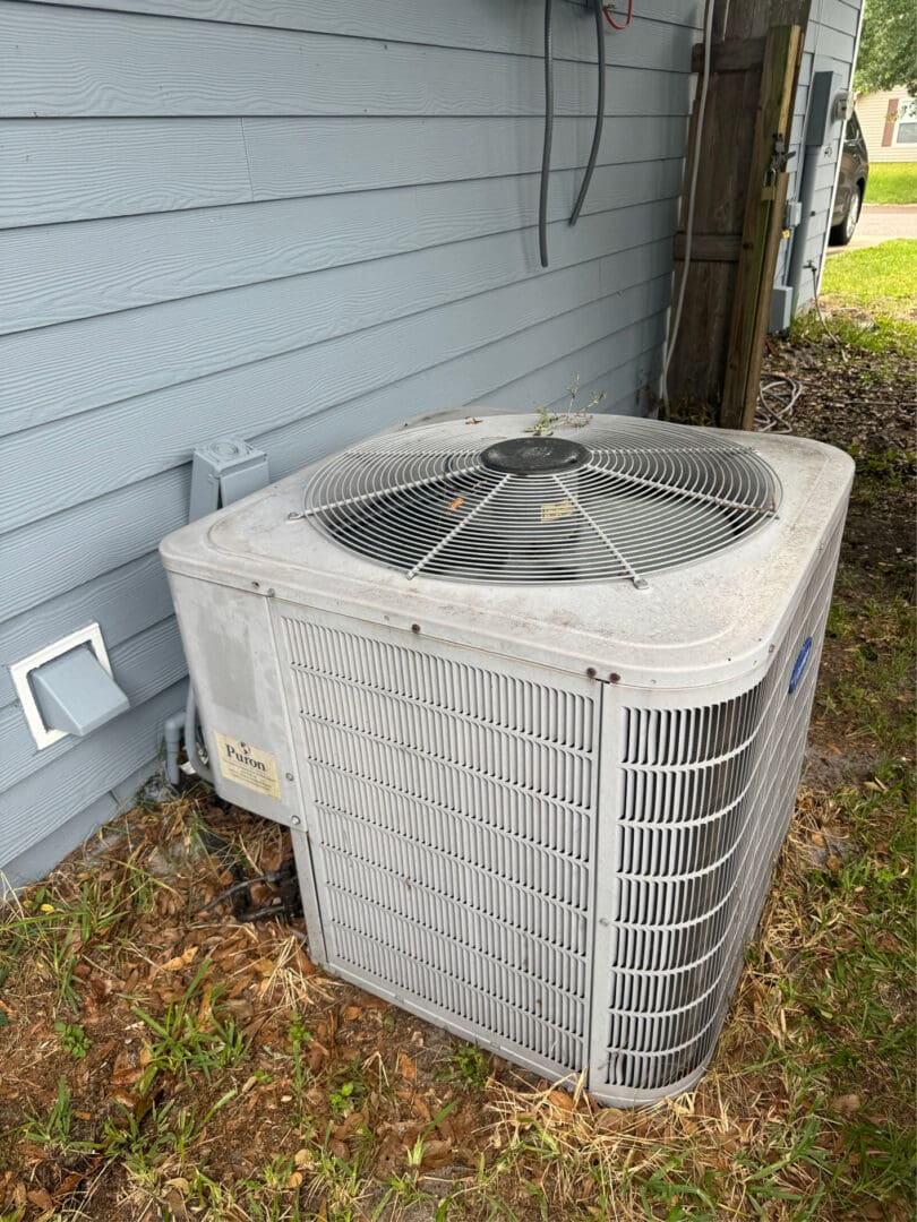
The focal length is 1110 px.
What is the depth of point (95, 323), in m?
1.721
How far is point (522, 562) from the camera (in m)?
1.398
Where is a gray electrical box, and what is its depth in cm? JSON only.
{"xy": [224, 474], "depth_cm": 180.3}
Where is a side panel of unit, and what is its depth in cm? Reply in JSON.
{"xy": [693, 853], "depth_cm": 132.2}
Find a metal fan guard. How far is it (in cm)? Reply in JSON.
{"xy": [545, 504], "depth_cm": 149.1}
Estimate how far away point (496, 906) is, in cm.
147.7
